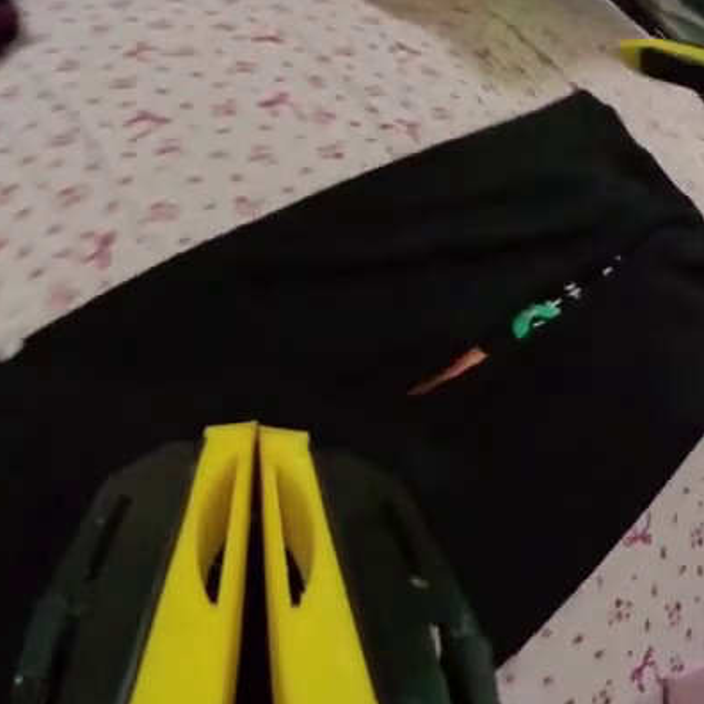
Input: Is the spot at pixel (329, 80) in front of the spot at pixel (610, 601), as seen from the camera? Write 1 for yes and 0 for no.
Output: 0
Input: The spot at pixel (116, 63) farther than the spot at pixel (566, 701) by in cm? Digits only.
Output: 10.0
Input: Pick the farther one: the spot at pixel (512, 427) or the spot at pixel (48, 402).
Output: spot at pixel (512, 427)
Input: How much distance separates the camera from the spot at pixel (255, 404) in cm? Digits only.
Output: 25.5
Input: What's the straight distance from the spot at pixel (116, 63) over to the spot at pixel (329, 80) in cm? Digits only.
Output: 17.1
